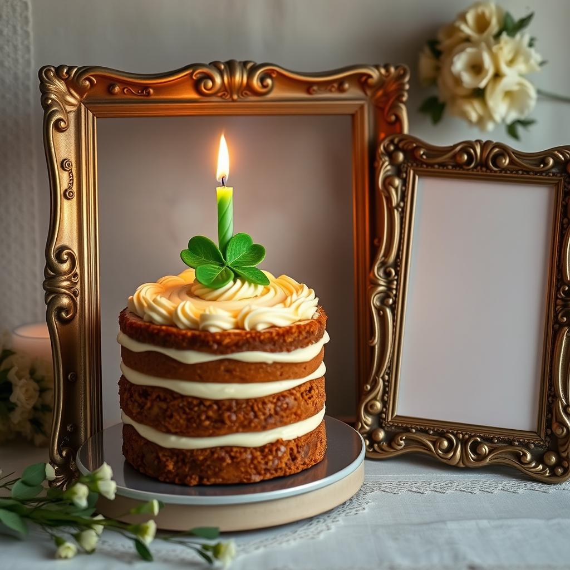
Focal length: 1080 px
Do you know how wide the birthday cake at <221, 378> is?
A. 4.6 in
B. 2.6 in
A. 4.6 in
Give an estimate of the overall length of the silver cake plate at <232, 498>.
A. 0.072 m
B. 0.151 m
B. 0.151 m
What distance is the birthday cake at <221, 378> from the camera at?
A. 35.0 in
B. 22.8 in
B. 22.8 in
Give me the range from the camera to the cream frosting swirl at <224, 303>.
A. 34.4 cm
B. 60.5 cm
B. 60.5 cm
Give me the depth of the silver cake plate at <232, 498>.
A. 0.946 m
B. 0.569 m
B. 0.569 m
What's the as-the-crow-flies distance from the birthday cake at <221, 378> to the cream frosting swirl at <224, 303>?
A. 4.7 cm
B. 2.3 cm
A. 4.7 cm
